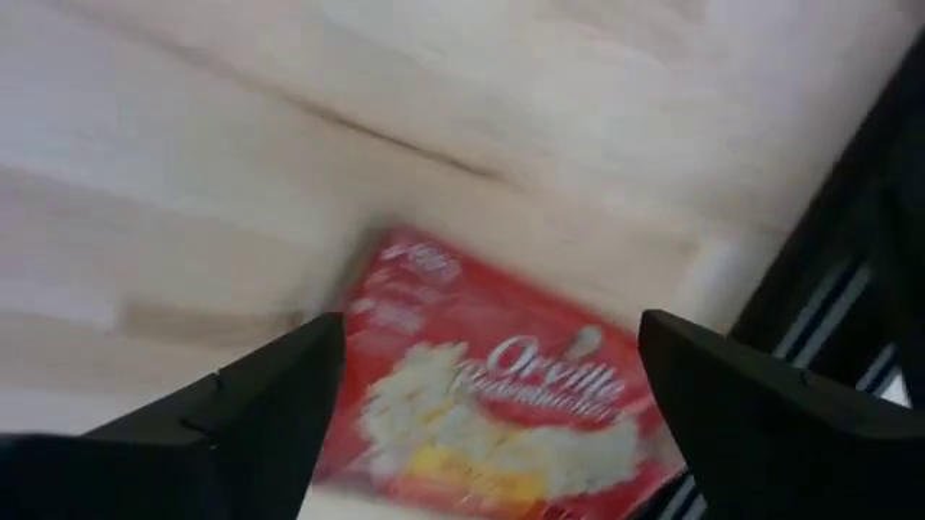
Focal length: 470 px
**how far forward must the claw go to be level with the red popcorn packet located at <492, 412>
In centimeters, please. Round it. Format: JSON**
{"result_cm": 6}

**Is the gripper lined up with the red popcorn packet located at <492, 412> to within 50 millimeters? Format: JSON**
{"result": false}

